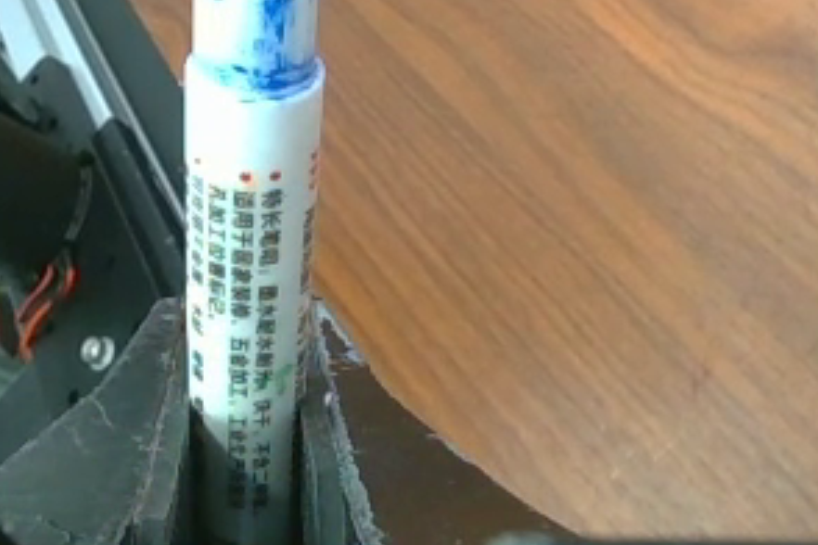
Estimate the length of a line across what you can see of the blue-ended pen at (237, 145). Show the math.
Physical size ~ 1.1 cm
Edges: (185, 145), (318, 145)
Apparent size = 318 - 185 = 133 px
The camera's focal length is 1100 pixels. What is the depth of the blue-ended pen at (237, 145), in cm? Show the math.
Depth = focal length * physical size / apparent size = 1100 * 1.1 / 133 = 9.1 cm
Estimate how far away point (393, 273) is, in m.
0.36
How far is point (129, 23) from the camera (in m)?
0.54
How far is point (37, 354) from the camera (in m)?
0.46
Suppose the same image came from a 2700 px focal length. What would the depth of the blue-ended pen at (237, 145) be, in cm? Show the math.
Depth = focal length * physical size / apparent size = 2700 * 1.1 / 133 = 22.3 cm
